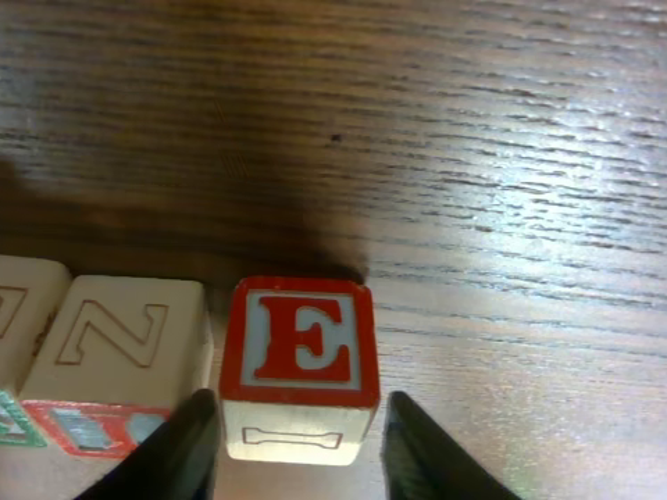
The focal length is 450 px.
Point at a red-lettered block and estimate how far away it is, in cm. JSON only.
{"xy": [298, 377], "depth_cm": 8.4}
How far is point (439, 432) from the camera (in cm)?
7.4
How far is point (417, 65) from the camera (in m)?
0.067
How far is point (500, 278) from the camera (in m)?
0.100
